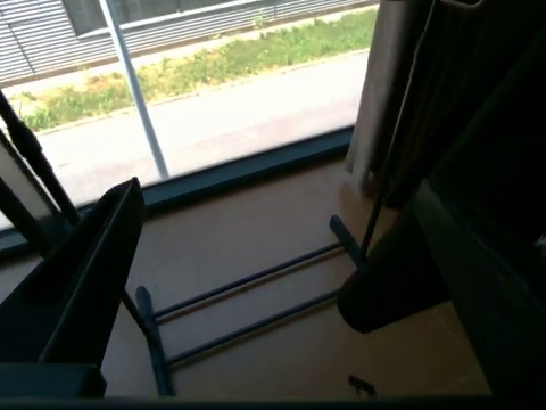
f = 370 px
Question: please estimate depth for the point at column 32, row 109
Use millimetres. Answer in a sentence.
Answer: From where the picture was taken, the point at column 32, row 109 is about 1259 millimetres away.

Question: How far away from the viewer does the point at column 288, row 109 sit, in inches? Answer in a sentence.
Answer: The point at column 288, row 109 has a depth from the camera of 70.3 inches.

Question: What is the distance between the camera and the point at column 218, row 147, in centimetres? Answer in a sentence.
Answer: The camera is separated from the point at column 218, row 147 by 164.1 centimetres.

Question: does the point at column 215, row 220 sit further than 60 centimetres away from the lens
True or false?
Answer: True.

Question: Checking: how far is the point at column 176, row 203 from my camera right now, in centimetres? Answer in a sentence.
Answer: From the viewpoint of this photo, the point at column 176, row 203 is 146.0 centimetres away.

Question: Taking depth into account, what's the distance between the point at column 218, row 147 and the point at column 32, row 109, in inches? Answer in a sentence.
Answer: The point at column 218, row 147 and the point at column 32, row 109 sit about 28.3 inches from each other.

